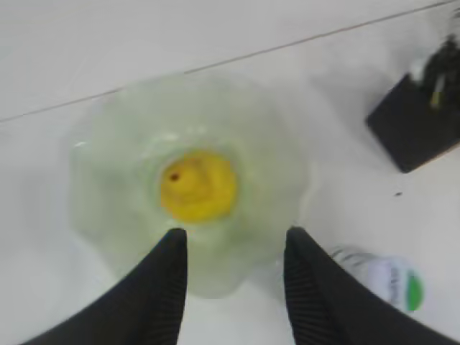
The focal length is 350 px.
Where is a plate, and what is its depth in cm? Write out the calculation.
Pixel: (108, 144)
Edge pixels: (71, 150), (298, 207)
Size in the image = √((298 - 71)² + (207 - 150)²) = 234 px
Actual size ≈ 21.1 cm
Distance = focal length × actual size / size in the image = 350 × 21.1 / 234 = 31.6 cm
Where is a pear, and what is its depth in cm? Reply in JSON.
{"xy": [198, 187], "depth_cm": 29.1}
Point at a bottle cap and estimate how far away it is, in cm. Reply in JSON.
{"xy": [392, 284], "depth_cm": 18.8}
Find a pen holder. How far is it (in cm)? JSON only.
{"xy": [417, 129], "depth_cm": 33.4}
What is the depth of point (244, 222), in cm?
35.4
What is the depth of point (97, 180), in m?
0.331
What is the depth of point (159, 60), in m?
0.416
